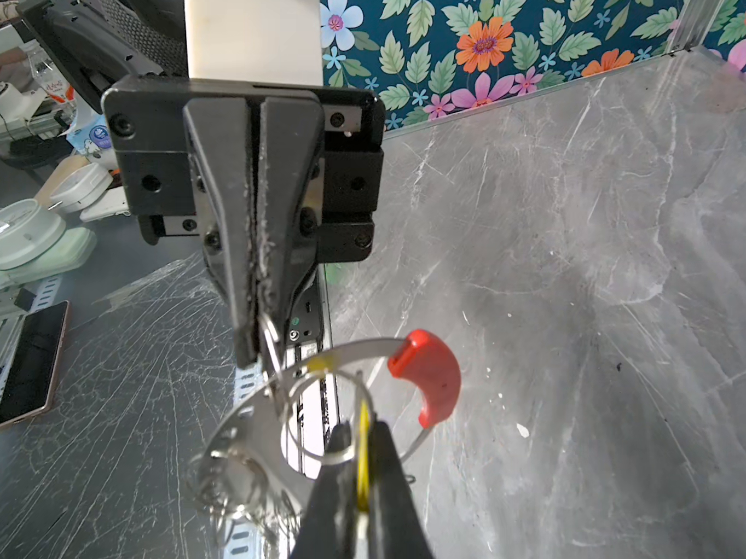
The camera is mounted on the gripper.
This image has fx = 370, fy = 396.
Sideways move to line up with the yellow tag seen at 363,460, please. I'd say 2 mm right.
